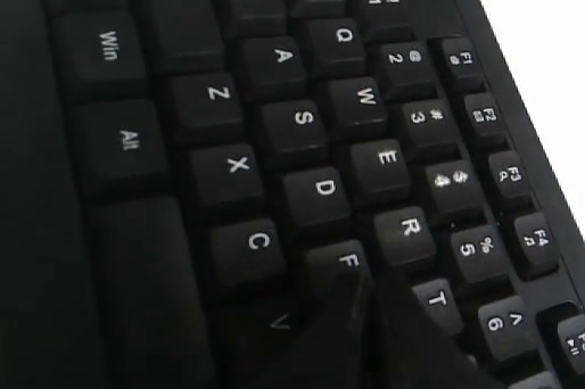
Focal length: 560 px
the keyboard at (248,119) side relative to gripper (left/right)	Left
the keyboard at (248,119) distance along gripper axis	3.3 centimeters
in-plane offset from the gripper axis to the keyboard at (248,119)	Left by 2.9 centimeters, up by 4.1 centimeters
